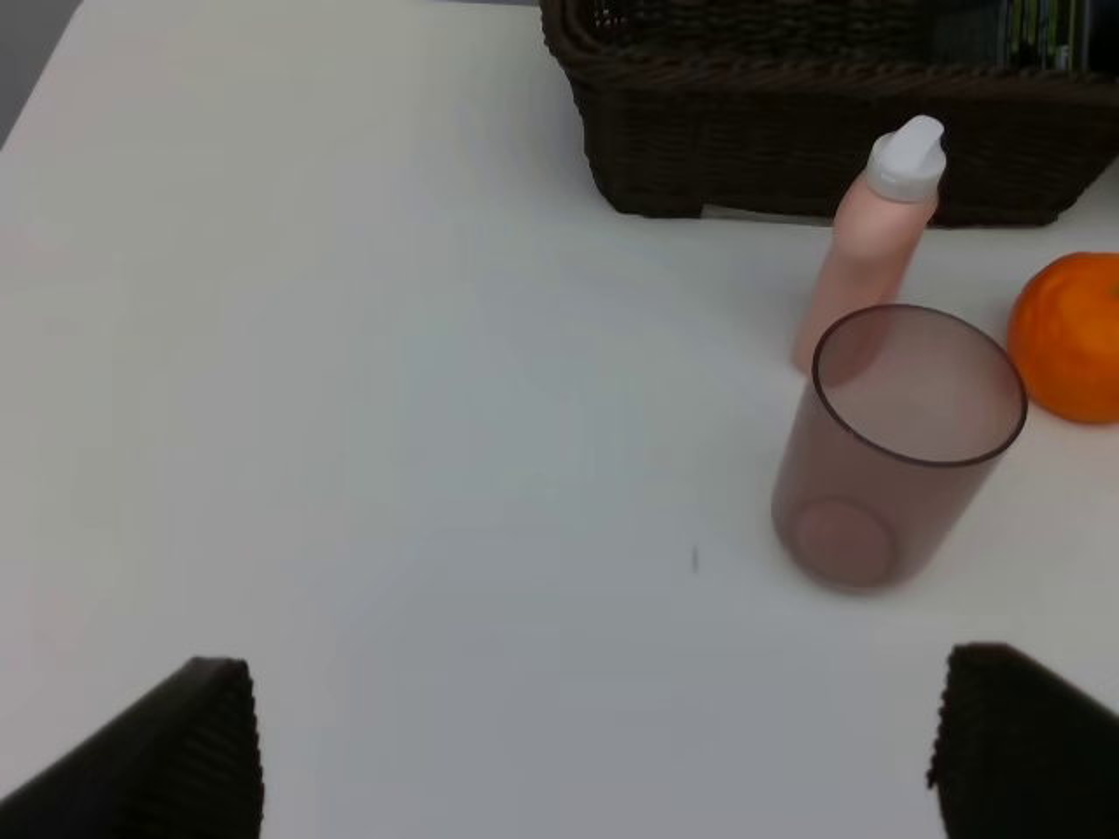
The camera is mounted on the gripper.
Width across the cup, please. Answer in inches. -> ~2.5 inches
Sanity check: how long is the cup really, in inches? -> ~4.2 inches
